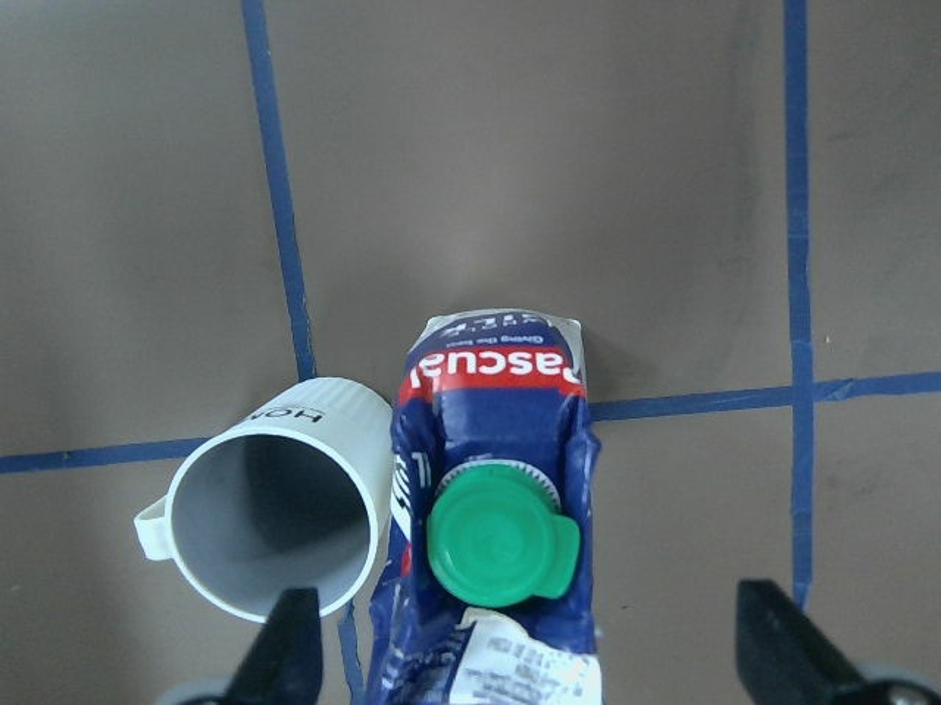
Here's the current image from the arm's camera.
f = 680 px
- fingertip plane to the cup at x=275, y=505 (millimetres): 177
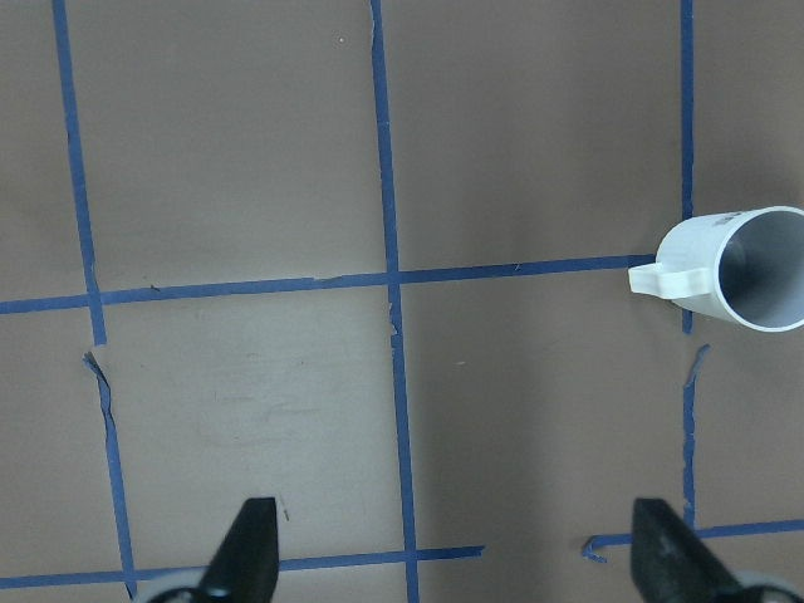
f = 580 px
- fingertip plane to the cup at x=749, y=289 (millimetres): 306
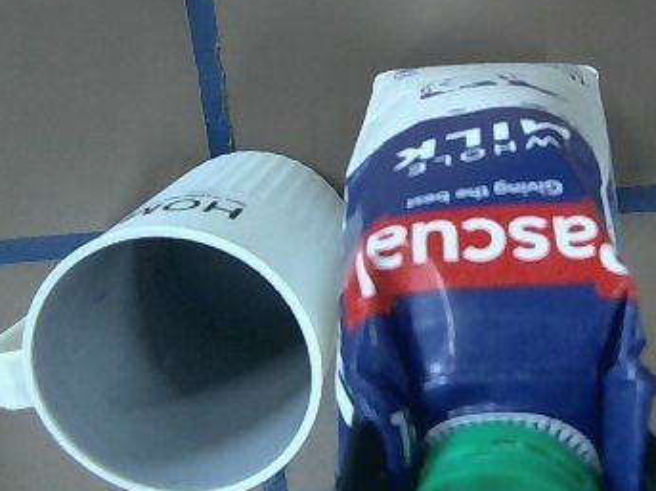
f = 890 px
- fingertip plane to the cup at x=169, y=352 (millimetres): 145
